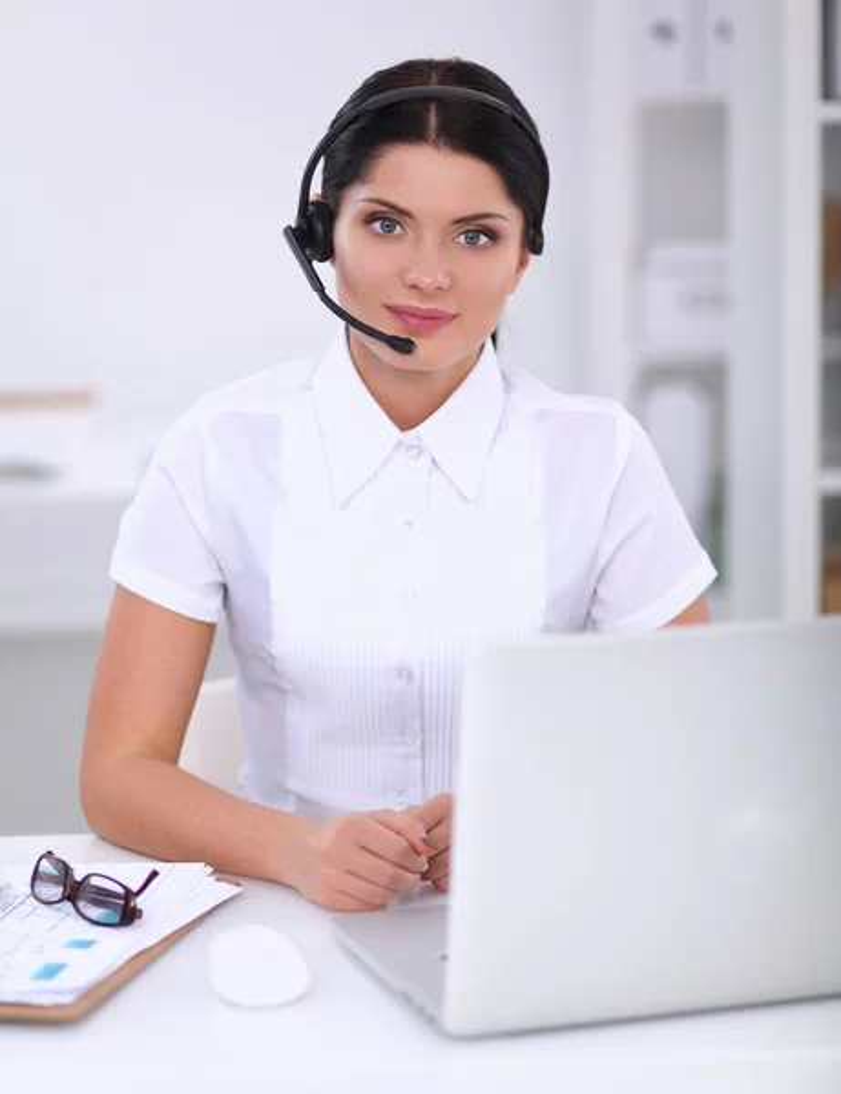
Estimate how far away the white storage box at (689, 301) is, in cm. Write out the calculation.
Endpoints: (683, 243), (683, 360)
Physical span ≈ 14.9 cm
Span in pixels = 360 - 243 = 117 px
Focal length ≈ 2870 px
Distance from the camera = focal length × physical span / span in pixels = 2870 × 14.9 / 117 = 365.5 cm
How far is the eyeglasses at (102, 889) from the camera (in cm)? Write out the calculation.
Endpoints: (33, 866), (150, 885)
Physical span ≈ 6.3 cm
Span in pixels = √((150 - 33)² + (885 - 866)²) = 119 px
Distance from the camera = focal length × physical span / span in pixels = 2870 × 6.3 / 119 = 151.9 cm
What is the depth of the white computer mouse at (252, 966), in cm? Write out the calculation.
Endpoints: (209, 972), (309, 972)
Physical span ≈ 5.0 cm
Span in pixels = 309 - 209 = 100 px
Distance from the camera = focal length × physical span / span in pixels = 2870 × 5.0 / 100 = 143.5 cm
